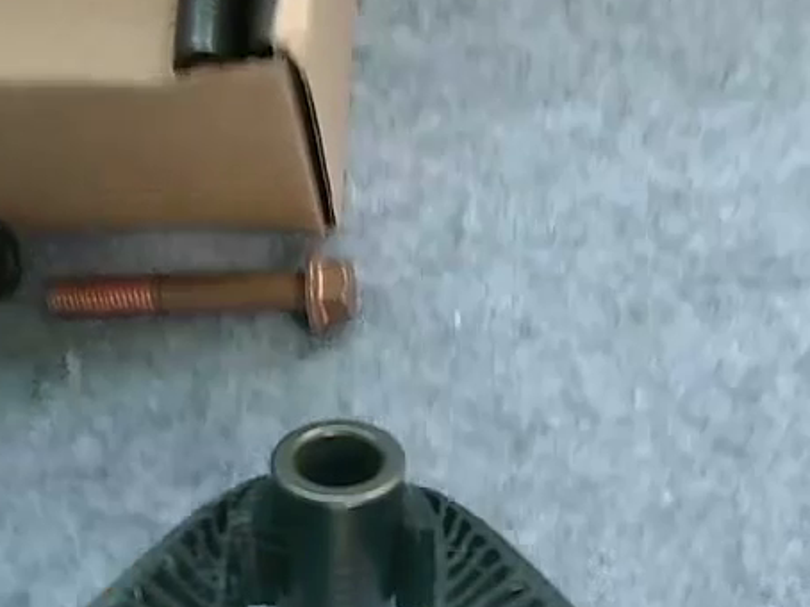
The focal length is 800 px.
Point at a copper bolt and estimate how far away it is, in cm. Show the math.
Location: (322, 291)
Edge pixels: (47, 297), (355, 297)
Apparent span = 355 - 47 = 308 px
Actual span: about 7.6 cm
Distance = focal length * actual span / apparent span = 800 * 7.6 / 308 = 19.7 cm
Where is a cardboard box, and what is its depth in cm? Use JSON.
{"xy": [16, 95], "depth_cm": 15.0}
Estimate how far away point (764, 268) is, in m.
0.20
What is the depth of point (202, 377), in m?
0.20
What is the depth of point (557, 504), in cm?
18.4
